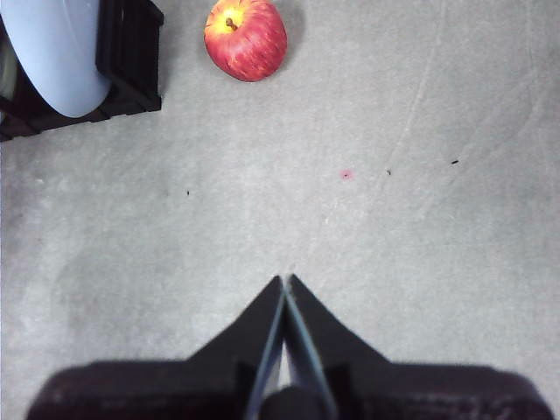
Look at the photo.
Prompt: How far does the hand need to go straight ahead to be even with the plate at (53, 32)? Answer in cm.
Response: About 21.4 cm.

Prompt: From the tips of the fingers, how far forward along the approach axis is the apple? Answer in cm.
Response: About 26.3 cm along the axis.

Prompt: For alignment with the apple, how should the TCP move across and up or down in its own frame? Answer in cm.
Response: 3.5 cm left and 8.5 cm up should do it.

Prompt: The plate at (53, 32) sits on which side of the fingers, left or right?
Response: Left, as far as I can tell.

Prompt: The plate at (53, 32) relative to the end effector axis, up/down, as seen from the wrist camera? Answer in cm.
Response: Should be 8.9 cm up.

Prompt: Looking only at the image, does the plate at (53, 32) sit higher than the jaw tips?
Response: Yes.

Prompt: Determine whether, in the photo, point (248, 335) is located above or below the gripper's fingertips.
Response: In the photo, point (248, 335) is below the gripper's fingertips.

